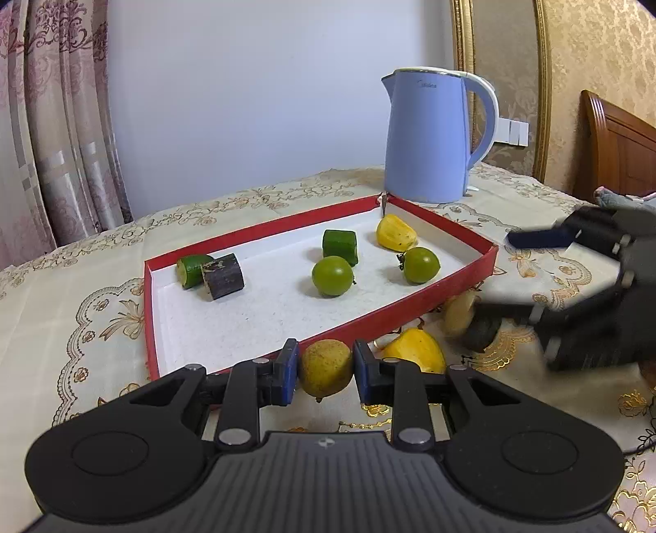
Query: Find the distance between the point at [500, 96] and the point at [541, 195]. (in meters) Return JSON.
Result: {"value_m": 0.50}
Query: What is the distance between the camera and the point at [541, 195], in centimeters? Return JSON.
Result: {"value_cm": 54}
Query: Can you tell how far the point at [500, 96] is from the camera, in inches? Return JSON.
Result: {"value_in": 31}
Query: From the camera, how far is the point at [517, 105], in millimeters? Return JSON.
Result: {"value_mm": 796}
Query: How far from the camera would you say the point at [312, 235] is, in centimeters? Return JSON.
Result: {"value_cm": 37}
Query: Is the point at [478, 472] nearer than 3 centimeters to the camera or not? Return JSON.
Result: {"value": false}
